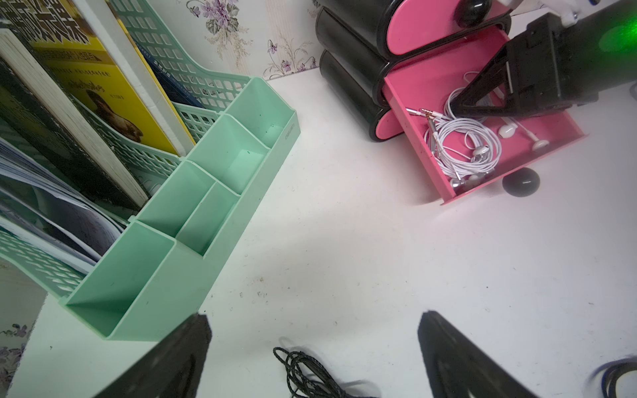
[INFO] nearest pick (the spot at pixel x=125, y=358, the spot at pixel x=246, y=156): the spot at pixel x=125, y=358
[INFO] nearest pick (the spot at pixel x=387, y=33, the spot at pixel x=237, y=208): the spot at pixel x=387, y=33
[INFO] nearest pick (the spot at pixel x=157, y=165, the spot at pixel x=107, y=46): the spot at pixel x=107, y=46
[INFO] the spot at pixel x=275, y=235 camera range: 11.7 inches
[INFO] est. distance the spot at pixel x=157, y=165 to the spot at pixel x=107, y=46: 5.5 inches
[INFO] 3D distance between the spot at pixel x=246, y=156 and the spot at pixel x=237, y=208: 3.7 inches
